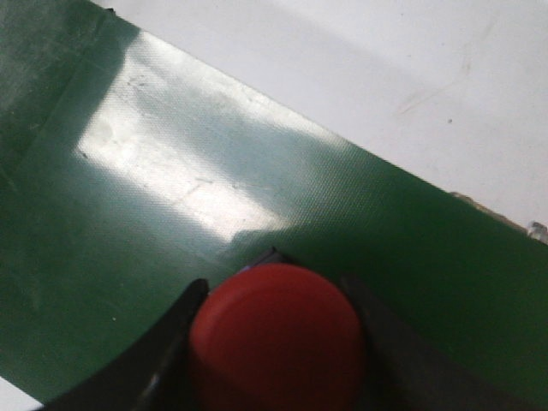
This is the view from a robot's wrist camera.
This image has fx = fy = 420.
Query: So how far away from us is point x=50, y=338 in this picture?
1: 16.6 centimetres
2: 8.4 centimetres
Result: 1
Query: Can you tell how far point x=78, y=129 is from the camera?
1: 17.4 centimetres
2: 8.4 centimetres
3: 36.1 centimetres
Result: 1
Query: How do point x=375, y=204 and point x=538, y=171 compare, which is closer to the camera?
1: point x=375, y=204
2: point x=538, y=171
Result: 1
Query: Which is at less depth: point x=396, y=194 or point x=348, y=33?
1: point x=396, y=194
2: point x=348, y=33
Result: 1
Query: Estimate the camera's range to point x=288, y=98.
1: 5.8 centimetres
2: 11.9 centimetres
3: 51.3 centimetres
4: 24.8 centimetres
Result: 4
